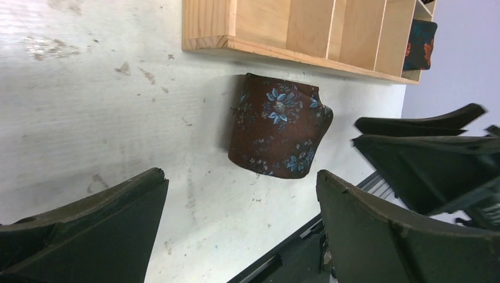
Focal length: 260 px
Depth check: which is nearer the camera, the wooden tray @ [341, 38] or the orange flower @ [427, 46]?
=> The wooden tray.
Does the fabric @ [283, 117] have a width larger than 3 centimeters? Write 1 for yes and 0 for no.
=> 1
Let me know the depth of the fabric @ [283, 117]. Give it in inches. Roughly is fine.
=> 7 inches.
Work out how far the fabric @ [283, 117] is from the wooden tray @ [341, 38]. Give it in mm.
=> 194 millimeters.
